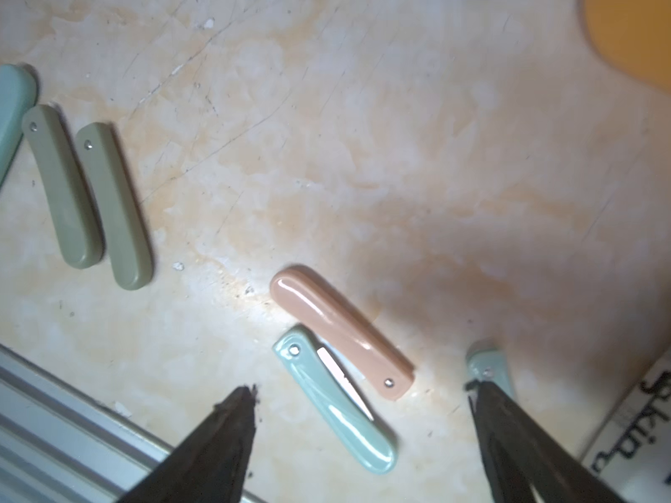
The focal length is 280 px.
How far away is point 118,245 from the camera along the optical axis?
0.190m

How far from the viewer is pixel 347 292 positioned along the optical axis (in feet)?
0.573

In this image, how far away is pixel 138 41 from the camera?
0.192 metres

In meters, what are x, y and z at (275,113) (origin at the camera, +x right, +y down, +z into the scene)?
(-0.036, -0.080, 0.178)

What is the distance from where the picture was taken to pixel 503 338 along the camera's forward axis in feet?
0.519

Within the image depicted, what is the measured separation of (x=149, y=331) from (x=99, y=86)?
155 mm

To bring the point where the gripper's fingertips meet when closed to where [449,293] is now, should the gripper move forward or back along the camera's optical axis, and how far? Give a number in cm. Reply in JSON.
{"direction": "forward", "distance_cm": 6.7}

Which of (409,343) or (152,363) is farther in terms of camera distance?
(152,363)

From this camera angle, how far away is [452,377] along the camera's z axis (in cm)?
16.5

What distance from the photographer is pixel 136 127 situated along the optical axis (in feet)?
0.641

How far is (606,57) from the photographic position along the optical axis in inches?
5.47

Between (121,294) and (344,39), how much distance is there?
0.210m

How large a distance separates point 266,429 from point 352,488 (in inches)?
2.55

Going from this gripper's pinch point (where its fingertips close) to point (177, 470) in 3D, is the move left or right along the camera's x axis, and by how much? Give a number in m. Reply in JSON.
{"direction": "left", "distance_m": 0.045}

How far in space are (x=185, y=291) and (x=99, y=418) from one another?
10.6cm

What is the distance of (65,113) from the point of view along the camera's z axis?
20.5 cm

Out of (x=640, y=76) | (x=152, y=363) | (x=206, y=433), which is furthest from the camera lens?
(x=152, y=363)

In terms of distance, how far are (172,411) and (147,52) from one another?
22.0 cm

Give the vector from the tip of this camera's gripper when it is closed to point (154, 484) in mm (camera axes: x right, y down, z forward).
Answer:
(-48, -3, -30)

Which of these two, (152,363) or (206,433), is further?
(152,363)

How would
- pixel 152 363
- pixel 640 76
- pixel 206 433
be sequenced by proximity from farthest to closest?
pixel 152 363
pixel 640 76
pixel 206 433

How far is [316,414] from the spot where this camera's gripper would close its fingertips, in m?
0.101

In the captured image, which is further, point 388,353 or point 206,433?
point 388,353

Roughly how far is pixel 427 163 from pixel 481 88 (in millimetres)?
50

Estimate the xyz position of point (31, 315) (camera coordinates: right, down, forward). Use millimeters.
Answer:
(-211, 42, 217)

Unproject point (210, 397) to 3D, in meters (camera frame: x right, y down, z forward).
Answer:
(-0.081, 0.090, 0.195)

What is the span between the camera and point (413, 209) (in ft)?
0.539
